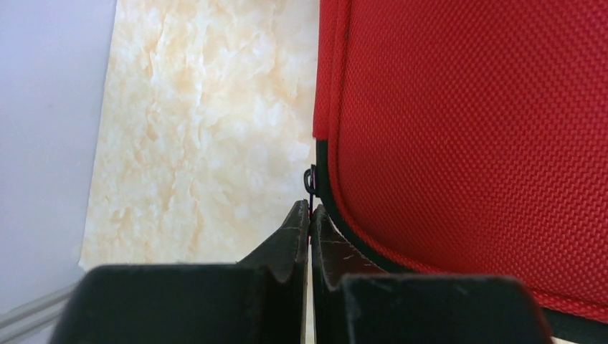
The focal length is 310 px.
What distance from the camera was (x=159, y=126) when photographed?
1.021 ft

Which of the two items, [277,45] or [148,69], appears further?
[148,69]

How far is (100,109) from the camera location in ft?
1.174

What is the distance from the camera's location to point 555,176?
0.297 feet

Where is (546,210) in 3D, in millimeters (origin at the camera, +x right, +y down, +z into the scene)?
(71, 12, 92)

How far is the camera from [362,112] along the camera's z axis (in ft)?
0.381

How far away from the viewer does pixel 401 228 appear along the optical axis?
0.370 ft

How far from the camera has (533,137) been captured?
9.2 centimetres

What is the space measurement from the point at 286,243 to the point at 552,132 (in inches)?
3.37

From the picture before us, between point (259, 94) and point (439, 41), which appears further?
point (259, 94)

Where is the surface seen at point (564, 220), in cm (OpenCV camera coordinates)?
(7.5, 1.4, 9.0)

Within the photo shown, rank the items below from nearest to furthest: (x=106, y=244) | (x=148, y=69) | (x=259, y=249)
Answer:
(x=259, y=249) → (x=148, y=69) → (x=106, y=244)

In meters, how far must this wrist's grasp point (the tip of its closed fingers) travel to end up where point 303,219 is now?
0.030

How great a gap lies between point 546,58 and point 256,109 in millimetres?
197

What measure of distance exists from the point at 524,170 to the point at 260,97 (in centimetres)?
19.5

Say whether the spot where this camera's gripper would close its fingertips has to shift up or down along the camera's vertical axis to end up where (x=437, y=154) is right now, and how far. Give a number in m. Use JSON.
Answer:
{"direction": "up", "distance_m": 0.025}

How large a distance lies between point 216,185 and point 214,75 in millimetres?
98

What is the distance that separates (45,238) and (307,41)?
0.406 meters

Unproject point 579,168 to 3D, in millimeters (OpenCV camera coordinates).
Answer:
(78, -1, 89)

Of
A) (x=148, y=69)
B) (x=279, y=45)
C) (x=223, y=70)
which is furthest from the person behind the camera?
(x=148, y=69)

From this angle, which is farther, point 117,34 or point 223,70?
point 117,34

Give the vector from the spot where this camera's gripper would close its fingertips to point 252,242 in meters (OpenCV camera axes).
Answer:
(-0.051, 0.044, 0.128)

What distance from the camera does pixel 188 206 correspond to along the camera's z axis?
0.310 metres

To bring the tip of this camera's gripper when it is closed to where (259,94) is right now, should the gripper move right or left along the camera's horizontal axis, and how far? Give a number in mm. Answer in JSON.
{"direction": "left", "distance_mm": 40}

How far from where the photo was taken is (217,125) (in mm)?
274

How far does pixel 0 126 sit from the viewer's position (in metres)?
0.289

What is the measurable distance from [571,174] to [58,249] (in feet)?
1.726
